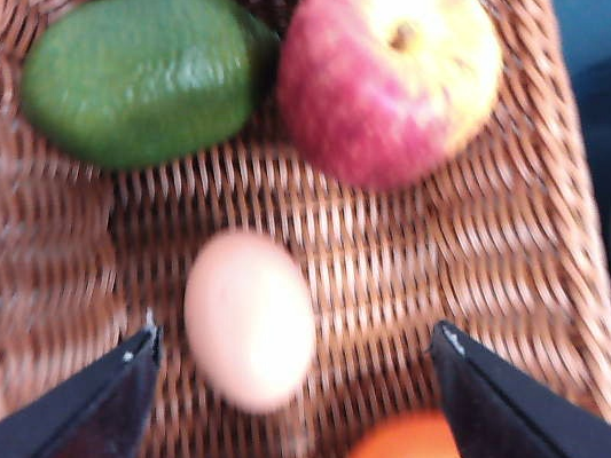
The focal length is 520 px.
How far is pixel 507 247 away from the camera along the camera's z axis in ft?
0.621

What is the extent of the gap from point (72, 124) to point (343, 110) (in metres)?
0.082

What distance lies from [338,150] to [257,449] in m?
0.119

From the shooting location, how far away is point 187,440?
7.85 inches

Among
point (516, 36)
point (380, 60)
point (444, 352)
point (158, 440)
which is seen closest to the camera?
point (444, 352)

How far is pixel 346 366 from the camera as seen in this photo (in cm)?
20.9

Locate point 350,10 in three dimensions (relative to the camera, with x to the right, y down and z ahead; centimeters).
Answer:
(1.3, -6.2, 14.7)

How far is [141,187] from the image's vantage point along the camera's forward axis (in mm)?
204

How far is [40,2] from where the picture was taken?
0.177 meters

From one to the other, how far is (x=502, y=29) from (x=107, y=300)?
0.171 metres

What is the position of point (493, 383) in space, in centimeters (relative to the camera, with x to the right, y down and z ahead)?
(3.5, 2.8, 9.7)

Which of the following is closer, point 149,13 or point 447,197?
point 149,13

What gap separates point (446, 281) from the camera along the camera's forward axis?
0.700 ft

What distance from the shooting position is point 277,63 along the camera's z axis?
182mm

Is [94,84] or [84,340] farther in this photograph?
[84,340]

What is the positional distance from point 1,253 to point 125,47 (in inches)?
2.78

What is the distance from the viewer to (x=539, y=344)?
0.597 feet

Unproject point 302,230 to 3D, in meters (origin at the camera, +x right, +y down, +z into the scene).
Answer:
(-0.001, 0.001, 0.211)

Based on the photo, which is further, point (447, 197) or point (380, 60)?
point (447, 197)

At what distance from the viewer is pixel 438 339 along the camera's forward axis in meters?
0.122

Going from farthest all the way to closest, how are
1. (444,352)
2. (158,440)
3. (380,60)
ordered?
(158,440) → (380,60) → (444,352)

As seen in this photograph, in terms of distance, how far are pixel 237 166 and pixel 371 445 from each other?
0.114 meters

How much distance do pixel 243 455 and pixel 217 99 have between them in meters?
0.132
